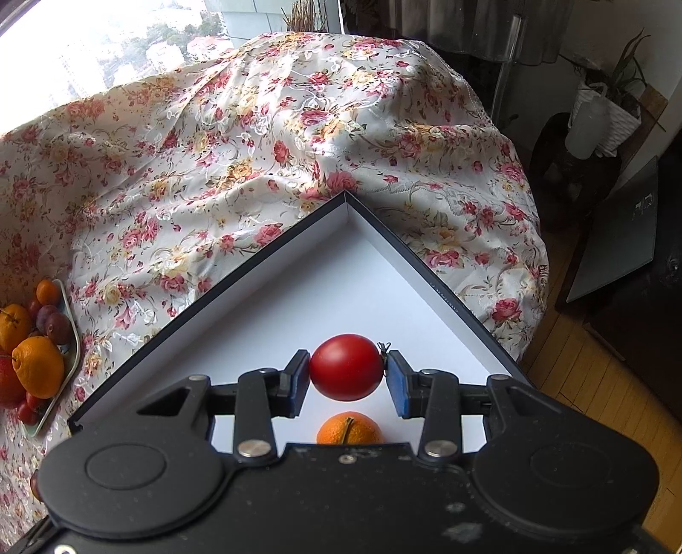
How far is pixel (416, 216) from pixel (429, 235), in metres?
Roughly 0.022 m.
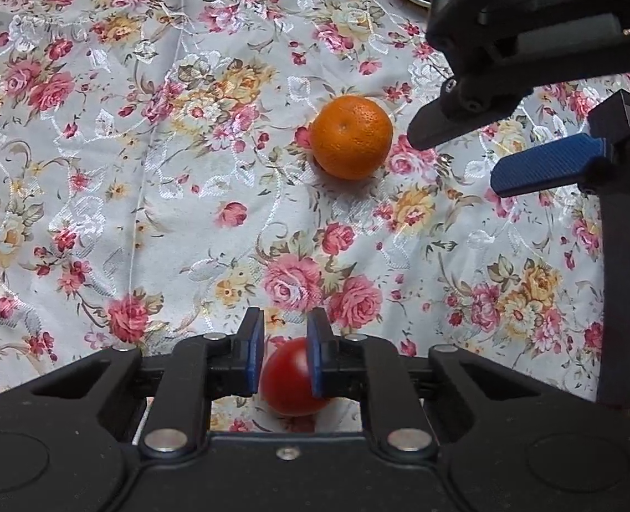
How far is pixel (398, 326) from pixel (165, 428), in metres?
Roughly 0.145 m.
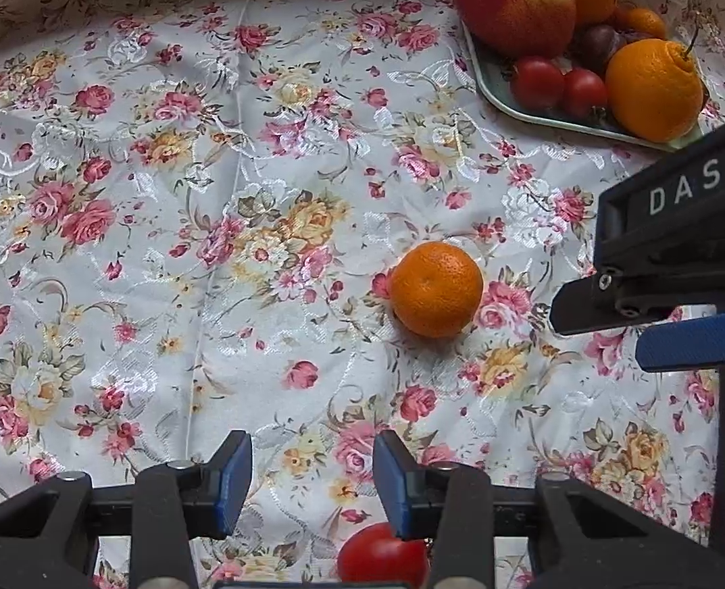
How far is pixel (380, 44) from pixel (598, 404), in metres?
Roughly 0.234 m.
